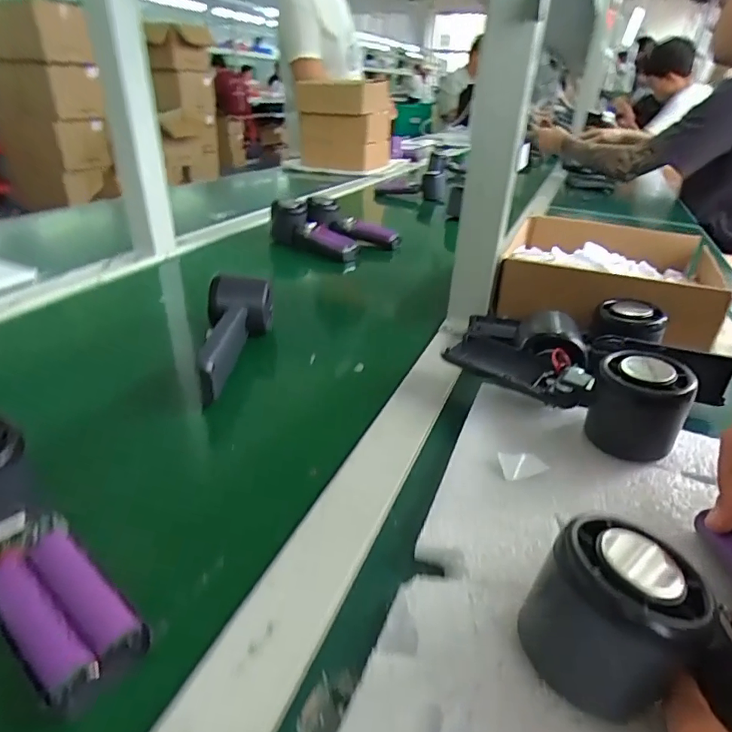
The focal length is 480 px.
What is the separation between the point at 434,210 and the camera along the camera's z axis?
1064mm

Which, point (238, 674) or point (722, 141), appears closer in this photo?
point (238, 674)

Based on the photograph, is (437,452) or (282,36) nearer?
(437,452)

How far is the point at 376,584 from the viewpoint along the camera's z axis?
0.784ft

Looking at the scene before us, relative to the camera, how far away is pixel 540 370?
359 millimetres

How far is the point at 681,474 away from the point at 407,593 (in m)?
0.204

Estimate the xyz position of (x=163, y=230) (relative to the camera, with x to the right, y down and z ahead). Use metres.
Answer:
(-0.279, -0.187, 0.654)

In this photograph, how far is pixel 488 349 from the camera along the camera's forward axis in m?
0.383

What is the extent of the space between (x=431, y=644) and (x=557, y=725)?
2.10 inches

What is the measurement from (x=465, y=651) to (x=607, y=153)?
140.3cm

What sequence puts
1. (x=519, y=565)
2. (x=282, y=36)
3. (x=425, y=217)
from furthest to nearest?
1. (x=282, y=36)
2. (x=425, y=217)
3. (x=519, y=565)

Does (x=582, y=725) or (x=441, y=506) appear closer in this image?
(x=582, y=725)

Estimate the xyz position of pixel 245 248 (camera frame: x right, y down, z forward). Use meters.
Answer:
(-0.186, -0.182, 0.734)

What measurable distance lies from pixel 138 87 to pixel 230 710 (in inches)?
24.74

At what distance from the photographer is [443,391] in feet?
1.282

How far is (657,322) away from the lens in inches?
15.53

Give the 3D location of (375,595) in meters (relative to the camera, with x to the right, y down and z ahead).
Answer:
(0.005, 0.113, 0.235)

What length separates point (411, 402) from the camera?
370 millimetres

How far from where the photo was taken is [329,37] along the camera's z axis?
1.561 metres

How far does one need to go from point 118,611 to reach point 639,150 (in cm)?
140.6

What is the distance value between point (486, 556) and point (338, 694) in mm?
96

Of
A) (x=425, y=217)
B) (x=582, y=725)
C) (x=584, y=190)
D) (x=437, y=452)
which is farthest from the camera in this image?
(x=584, y=190)

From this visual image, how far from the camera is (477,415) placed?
0.344 meters
